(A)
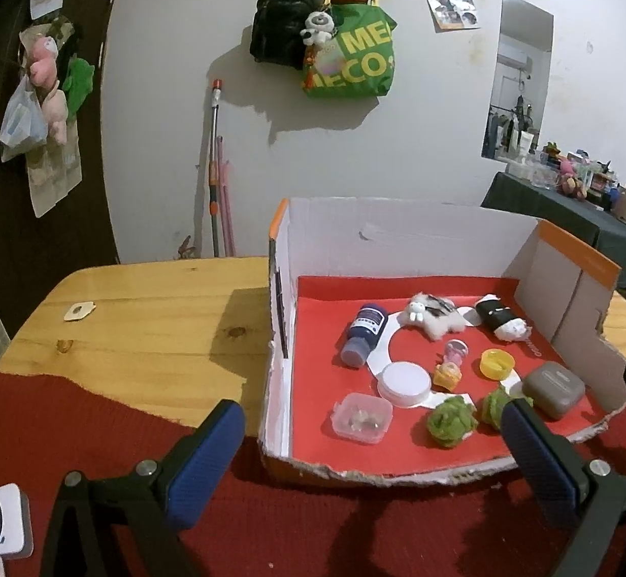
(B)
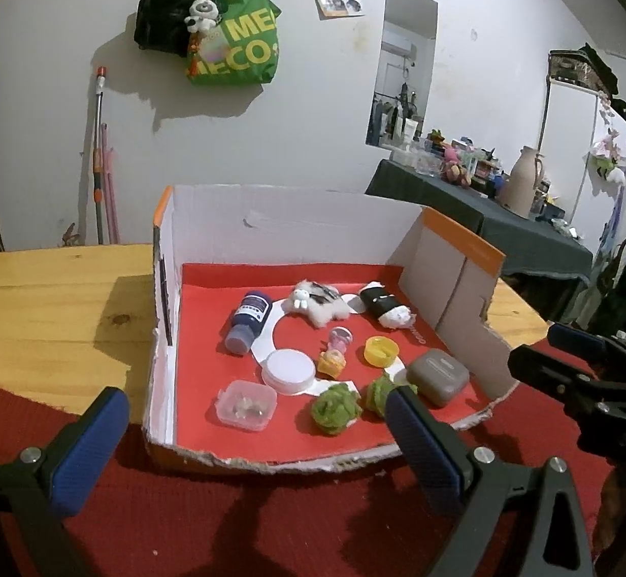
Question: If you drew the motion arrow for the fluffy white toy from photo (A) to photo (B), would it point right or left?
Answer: left

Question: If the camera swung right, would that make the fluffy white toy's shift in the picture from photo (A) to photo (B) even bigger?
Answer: yes

